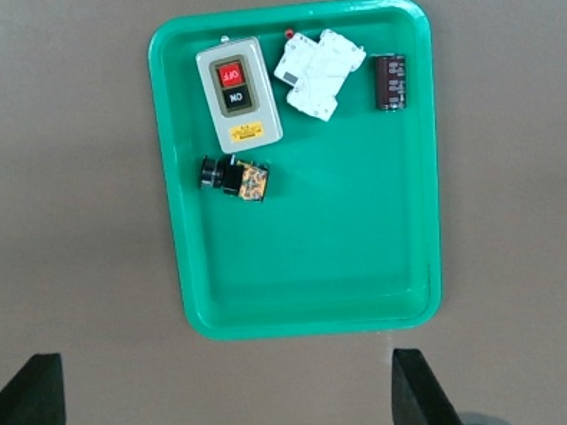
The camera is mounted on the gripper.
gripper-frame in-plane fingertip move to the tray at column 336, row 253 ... 8.4 centimetres right and 8.1 centimetres down
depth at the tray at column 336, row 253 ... 58.3 centimetres
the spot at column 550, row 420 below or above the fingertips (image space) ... below
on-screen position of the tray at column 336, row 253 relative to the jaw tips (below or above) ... above
